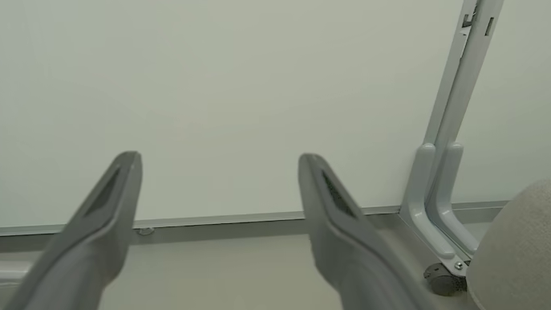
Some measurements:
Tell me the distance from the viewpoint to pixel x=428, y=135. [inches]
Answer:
That's 34.4 inches.
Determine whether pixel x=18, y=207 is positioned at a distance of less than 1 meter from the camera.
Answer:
Yep.
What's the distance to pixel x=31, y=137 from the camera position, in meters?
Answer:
Close to 0.623 meters.
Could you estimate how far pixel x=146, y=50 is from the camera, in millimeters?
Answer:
The camera is 618 millimeters from pixel x=146, y=50.
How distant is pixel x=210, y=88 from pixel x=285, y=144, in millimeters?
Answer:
I'd say 192 millimeters.
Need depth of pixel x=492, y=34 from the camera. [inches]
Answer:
Depth: 31.5 inches.
